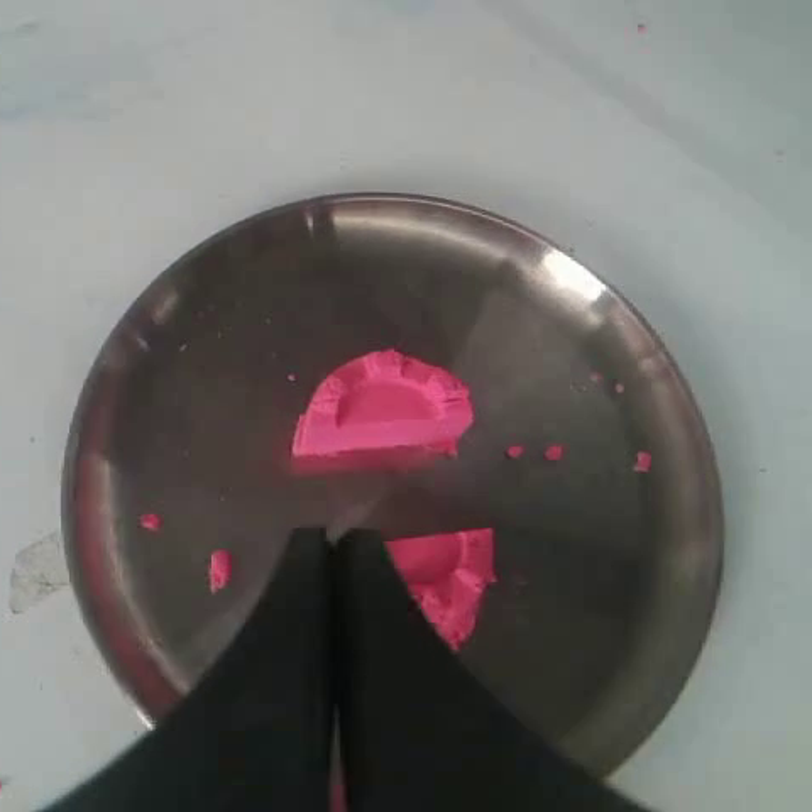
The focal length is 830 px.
L/R offset to the plate located at column 598, row 510 = 0.11m right
